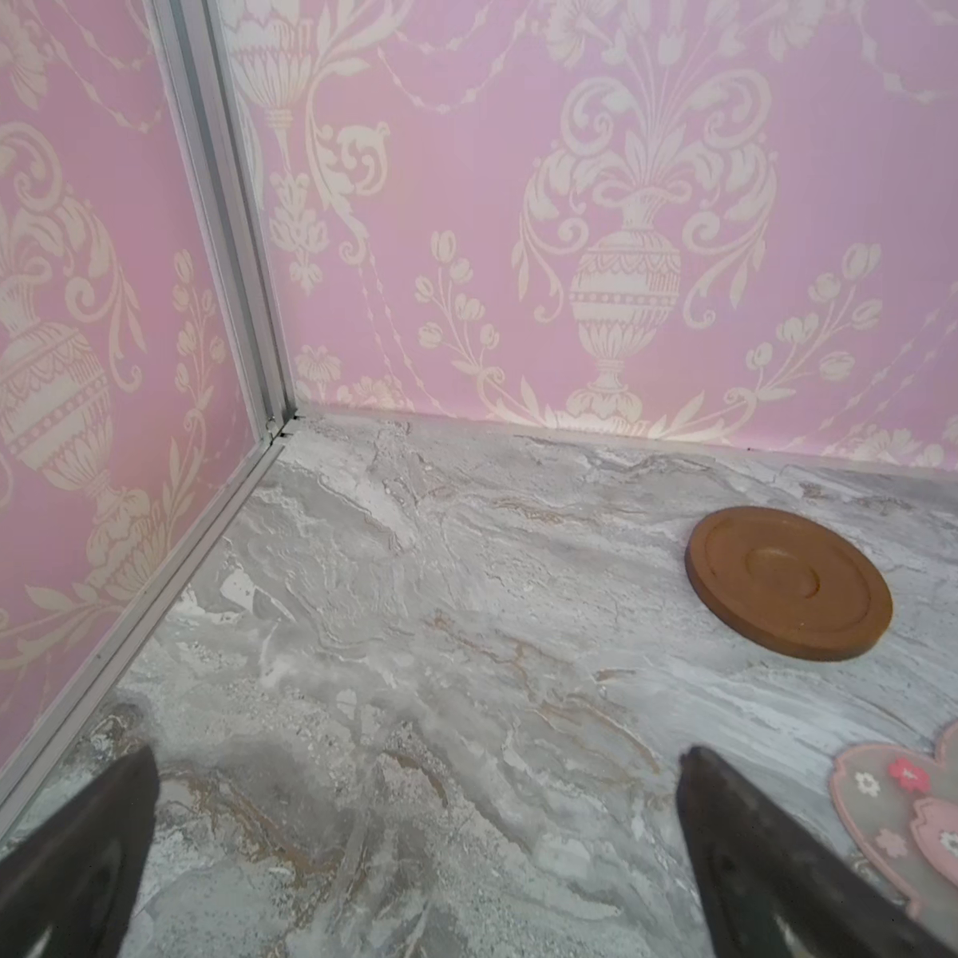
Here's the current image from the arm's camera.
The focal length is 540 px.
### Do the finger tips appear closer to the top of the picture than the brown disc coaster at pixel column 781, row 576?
No.

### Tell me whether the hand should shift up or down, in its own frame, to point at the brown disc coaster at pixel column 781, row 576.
The gripper should go down.

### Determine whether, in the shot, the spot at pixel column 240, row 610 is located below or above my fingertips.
The spot at pixel column 240, row 610 appears above the fingertips in the shot.

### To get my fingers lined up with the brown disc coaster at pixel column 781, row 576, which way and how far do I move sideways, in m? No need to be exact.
0.23 m right, more or less.

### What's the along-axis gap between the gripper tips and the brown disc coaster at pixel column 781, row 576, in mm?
210 mm.

